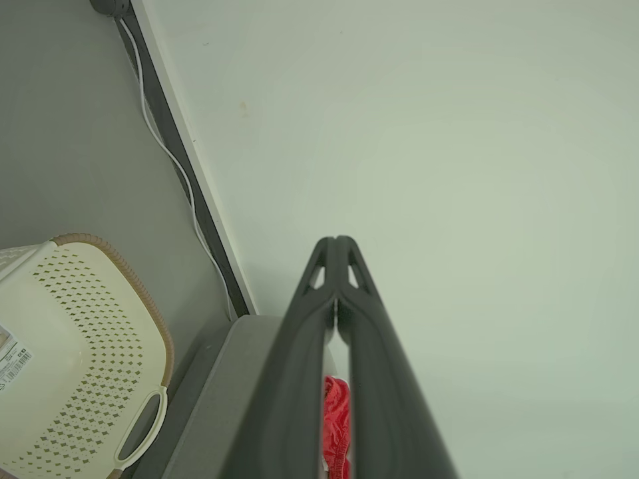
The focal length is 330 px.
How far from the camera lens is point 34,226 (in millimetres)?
409

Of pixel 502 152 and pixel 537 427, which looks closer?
pixel 502 152

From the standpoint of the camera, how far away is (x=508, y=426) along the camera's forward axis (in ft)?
3.40

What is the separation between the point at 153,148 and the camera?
0.61 m

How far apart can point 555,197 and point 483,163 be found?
0.15 m

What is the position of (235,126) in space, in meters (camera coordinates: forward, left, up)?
(0.608, 0.158, 0.214)

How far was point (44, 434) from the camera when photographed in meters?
0.40

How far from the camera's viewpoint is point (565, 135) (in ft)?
1.64

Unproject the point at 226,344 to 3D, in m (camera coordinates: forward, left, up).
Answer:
(0.679, 0.192, -0.217)

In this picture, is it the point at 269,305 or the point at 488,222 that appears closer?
the point at 488,222

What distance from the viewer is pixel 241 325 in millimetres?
718

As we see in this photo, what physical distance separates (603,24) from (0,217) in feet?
2.65

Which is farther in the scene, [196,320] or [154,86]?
[196,320]

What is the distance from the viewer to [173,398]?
2.085 ft

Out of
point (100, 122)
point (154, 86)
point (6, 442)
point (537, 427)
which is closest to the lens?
point (6, 442)

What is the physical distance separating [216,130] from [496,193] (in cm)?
54.0

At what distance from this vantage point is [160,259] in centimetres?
63.3

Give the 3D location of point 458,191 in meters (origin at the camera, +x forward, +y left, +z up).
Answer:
(0.602, -0.261, 0.091)

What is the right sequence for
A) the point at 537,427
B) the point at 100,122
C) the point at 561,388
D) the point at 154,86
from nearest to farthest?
the point at 100,122
the point at 154,86
the point at 561,388
the point at 537,427

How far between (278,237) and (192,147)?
267 mm

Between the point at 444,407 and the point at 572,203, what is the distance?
30.61 inches

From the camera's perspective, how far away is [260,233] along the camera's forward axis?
762 mm

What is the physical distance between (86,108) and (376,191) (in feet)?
1.65
